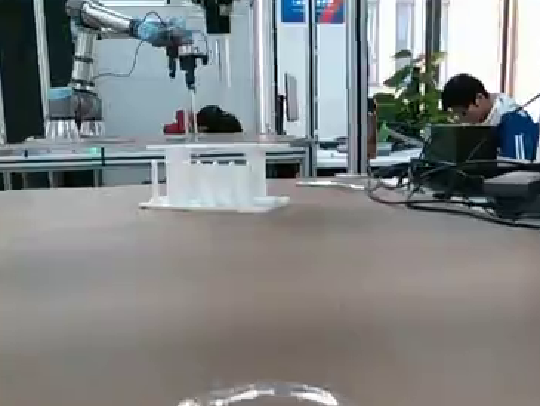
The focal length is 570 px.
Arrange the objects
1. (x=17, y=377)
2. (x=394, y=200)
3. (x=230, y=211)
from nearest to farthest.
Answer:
1. (x=17, y=377)
2. (x=230, y=211)
3. (x=394, y=200)

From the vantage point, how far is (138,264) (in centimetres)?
53.7

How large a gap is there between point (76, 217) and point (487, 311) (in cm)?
64.6

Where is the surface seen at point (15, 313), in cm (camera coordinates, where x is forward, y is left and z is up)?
(39.7, 17.7, -7.7)

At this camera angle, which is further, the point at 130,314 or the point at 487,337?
the point at 130,314

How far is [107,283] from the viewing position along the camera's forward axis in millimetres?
473

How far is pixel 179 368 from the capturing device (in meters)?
0.299

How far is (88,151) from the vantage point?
197.6cm

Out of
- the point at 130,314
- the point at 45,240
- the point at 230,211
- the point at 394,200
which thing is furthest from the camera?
the point at 394,200

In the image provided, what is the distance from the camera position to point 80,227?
29.88 inches

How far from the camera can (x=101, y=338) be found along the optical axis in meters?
0.345

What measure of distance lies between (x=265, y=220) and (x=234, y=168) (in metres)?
0.128

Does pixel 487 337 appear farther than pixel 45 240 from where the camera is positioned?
No

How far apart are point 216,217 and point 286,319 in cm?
46.4

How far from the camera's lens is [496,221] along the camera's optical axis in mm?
718

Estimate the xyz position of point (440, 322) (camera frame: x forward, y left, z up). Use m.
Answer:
(0.355, -0.107, -0.075)

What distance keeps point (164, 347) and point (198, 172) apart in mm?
582

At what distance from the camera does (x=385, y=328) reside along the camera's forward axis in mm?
348

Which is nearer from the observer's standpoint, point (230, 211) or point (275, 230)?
point (275, 230)

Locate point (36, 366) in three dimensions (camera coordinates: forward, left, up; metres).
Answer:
(0.304, 0.125, -0.088)

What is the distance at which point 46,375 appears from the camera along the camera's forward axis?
0.961ft

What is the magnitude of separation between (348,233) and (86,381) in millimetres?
425

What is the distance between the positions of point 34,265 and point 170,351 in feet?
0.911
